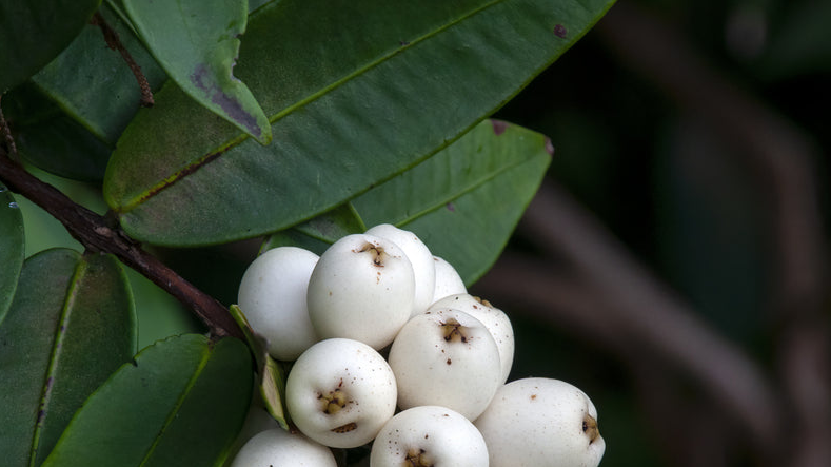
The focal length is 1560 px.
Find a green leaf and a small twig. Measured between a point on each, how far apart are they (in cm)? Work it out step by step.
Green leaf: pixel (466, 195), depth ≈ 19.0 cm
Small twig: pixel (125, 55), depth ≈ 15.7 cm
Offset across the image ≈ 3.9 cm
Depth offset = 19.0 − 15.7 = 3.3 cm
Total distance = √(offset across the image² + depth offset²) = √(3.9² + 3.3²) = 5.1 cm
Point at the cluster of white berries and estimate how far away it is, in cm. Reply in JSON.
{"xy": [387, 448], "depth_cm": 15.0}
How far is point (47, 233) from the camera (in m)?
0.244
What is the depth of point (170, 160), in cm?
16.4
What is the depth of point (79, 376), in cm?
16.1
